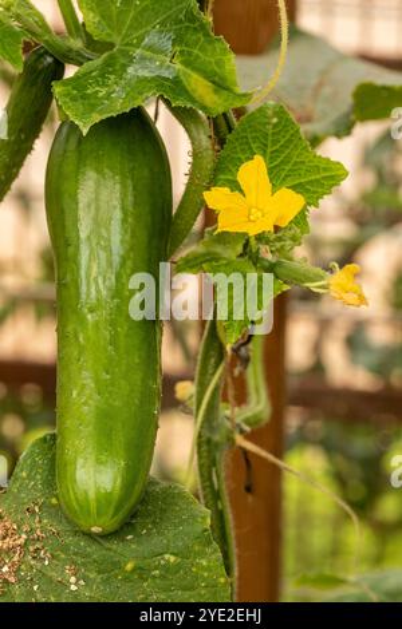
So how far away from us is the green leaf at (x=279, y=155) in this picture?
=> 69.6 cm
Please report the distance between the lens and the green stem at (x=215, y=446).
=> 79.0 cm
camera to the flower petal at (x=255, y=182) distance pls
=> 68.1 cm
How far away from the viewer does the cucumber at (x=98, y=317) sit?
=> 69.8 cm
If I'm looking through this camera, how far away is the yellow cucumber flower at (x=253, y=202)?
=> 67.9 cm
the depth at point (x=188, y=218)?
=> 72.2 cm
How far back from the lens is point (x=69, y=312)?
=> 70.4 cm
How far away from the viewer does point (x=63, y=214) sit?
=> 70.6 cm
